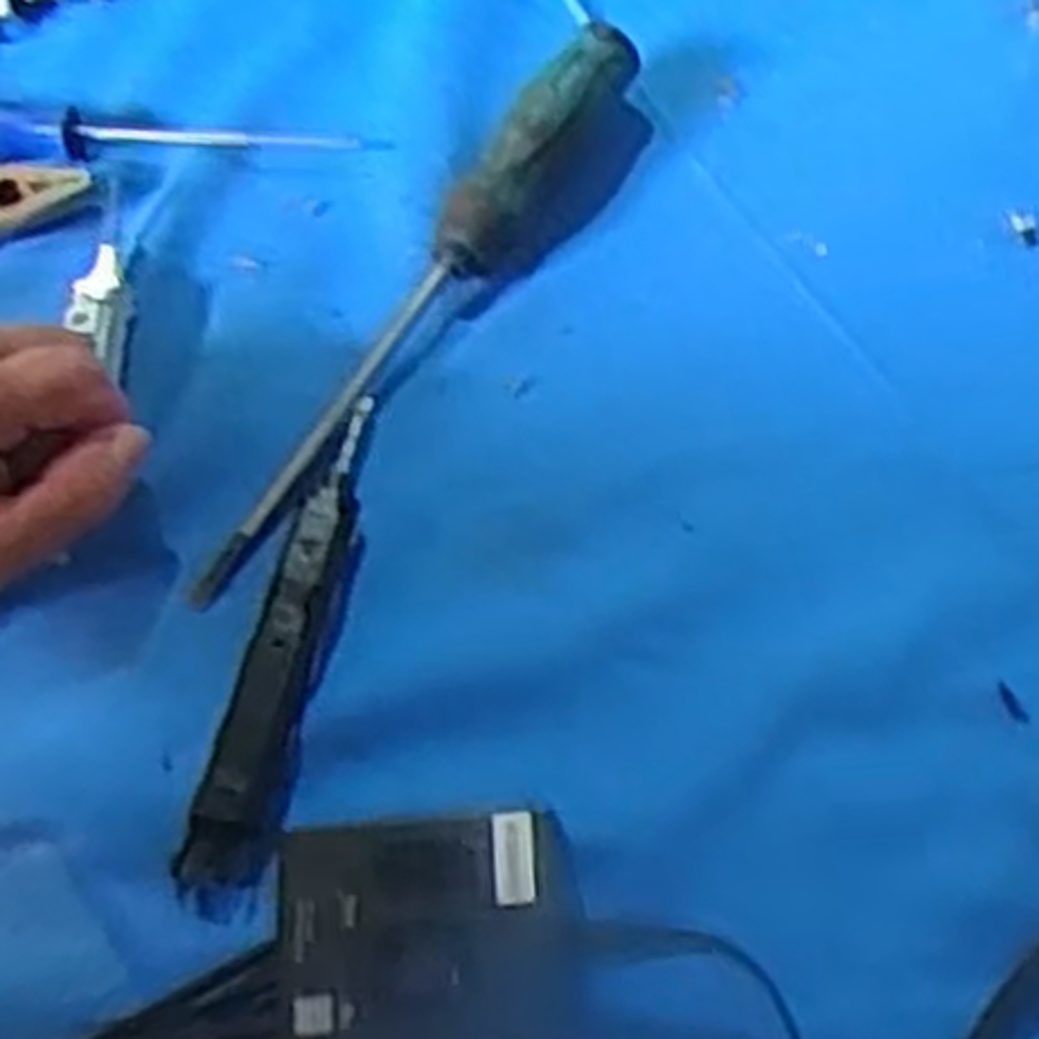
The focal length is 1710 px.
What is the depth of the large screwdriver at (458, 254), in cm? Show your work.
Edge pixels: (622, 34), (194, 603)
Actual size across the view ≈ 23.9 cm
Size in pixels = √((622 - 194)² + (603 - 34)²) = 712 px
Distance from the camera = focal length · actual size / size in pixels = 1710 · 23.9 / 712 = 57.4 cm
